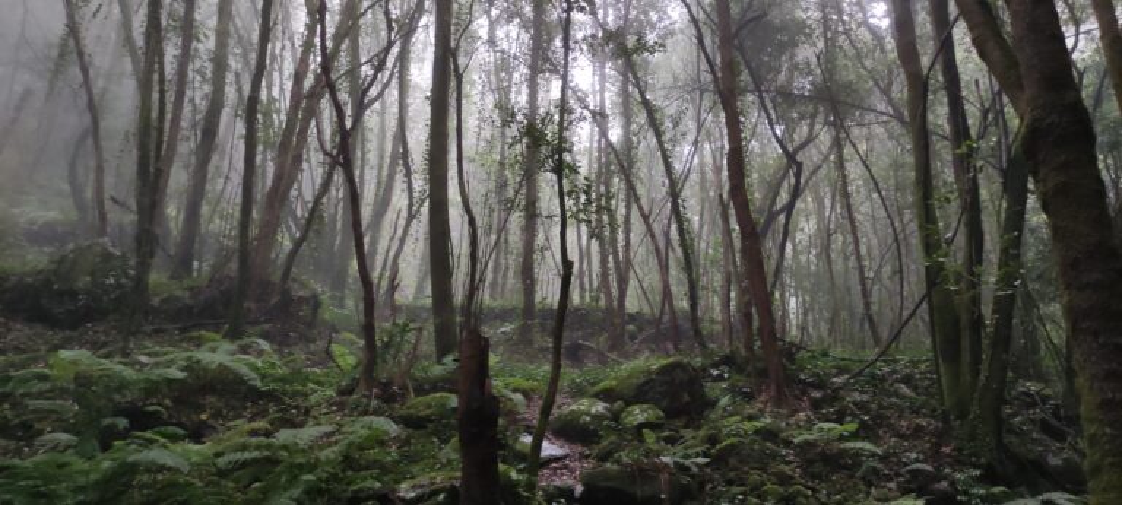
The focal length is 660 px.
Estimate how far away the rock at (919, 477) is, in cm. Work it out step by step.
Edges: (900, 474), (940, 474)
Real size ≈ 31.7 cm
Size in pixels = 940 - 900 = 40 px
Depth = focal length · real size / size in pixels = 660 · 31.7 / 40 = 523.0 cm
